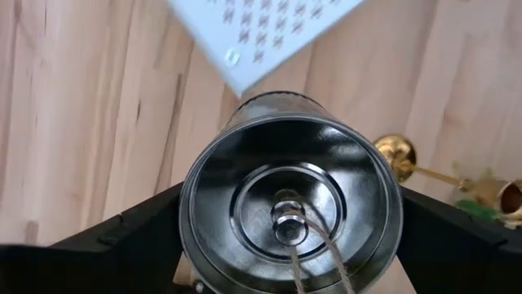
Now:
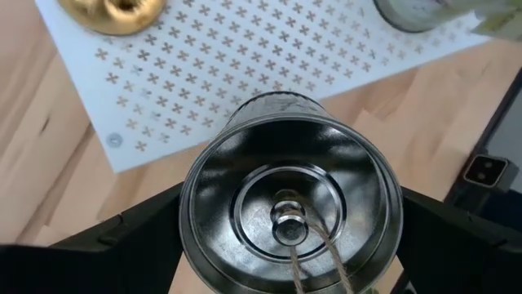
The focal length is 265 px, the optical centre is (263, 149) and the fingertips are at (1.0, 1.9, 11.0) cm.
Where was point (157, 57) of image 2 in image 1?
out of view
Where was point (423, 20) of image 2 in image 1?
out of view
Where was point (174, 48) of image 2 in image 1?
out of view
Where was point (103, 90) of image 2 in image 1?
[208, 7]
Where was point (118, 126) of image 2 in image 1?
[231, 43]
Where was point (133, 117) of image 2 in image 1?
[242, 30]
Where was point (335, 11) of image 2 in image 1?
out of view
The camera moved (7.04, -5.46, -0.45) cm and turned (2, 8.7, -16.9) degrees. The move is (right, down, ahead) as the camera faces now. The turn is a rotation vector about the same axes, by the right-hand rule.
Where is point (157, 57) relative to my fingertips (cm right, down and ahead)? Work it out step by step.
Match in image 1: out of view, so can't triangulate
Depth ≈ 17.5 cm
Right of the camera = (x − centre x) × depth ÷ focal length = (157 − 263) × 17.5 ÷ 265 = -7.0 cm
Down from the camera = (y − centre y) × depth ÷ focal length = (57 − 149) × 17.5 ÷ 265 = -6.1 cm
From the fingertips = (right, down, depth) − fingertips = (-7.0, -6.1, 17.5) − (1.0, 1.9, 11.0) = (-8.0, -8.0, 6.5) cm
Between the fingers? no
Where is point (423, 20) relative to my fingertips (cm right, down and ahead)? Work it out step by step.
Match in image 1: out of view, so can't triangulate
Depth ≈ 18.7 cm
Right of the camera ≈ 11.5 cm
Down from the camera ≈ -9.2 cm
From the fingertips = (right, down, depth) − fingertips = (11.5, -9.2, 18.7) − (1.0, 1.9, 11.0) = (10.5, -11.1, 7.7) cm
Between the fingers? no
